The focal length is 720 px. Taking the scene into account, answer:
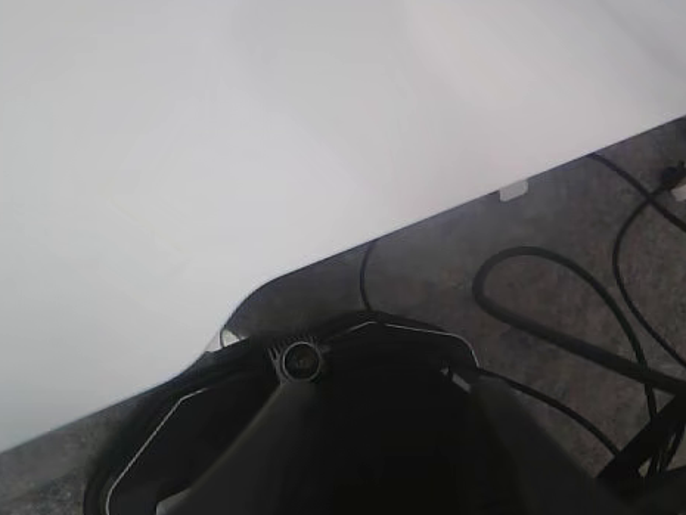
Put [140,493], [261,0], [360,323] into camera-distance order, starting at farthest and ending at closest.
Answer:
[360,323], [140,493], [261,0]

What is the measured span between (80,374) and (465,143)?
0.724ft

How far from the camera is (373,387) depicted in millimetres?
864

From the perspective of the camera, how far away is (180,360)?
0.325 meters

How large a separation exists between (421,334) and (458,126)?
63.7 centimetres

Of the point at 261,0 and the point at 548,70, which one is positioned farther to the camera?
the point at 548,70

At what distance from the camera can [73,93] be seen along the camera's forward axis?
32.3cm

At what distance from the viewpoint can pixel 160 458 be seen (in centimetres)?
83.0

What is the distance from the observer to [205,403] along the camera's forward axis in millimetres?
857

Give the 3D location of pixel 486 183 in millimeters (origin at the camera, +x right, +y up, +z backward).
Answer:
(78, 40, -390)

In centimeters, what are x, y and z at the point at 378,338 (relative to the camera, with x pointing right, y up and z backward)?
(4.7, -10.8, -96.3)

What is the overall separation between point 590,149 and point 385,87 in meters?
0.133

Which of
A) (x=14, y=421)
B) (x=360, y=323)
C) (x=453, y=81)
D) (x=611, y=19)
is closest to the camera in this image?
(x=14, y=421)

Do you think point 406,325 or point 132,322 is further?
point 406,325

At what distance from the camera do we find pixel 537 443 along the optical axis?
95mm

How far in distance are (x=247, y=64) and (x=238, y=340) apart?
0.709 meters

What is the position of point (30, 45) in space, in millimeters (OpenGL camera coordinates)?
(-133, 91, -319)

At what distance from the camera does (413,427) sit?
0.790 meters

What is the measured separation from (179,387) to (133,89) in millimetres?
620

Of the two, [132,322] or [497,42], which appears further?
[497,42]

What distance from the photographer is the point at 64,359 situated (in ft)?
1.016

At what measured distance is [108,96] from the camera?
327mm

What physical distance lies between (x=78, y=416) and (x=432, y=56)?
0.810 feet
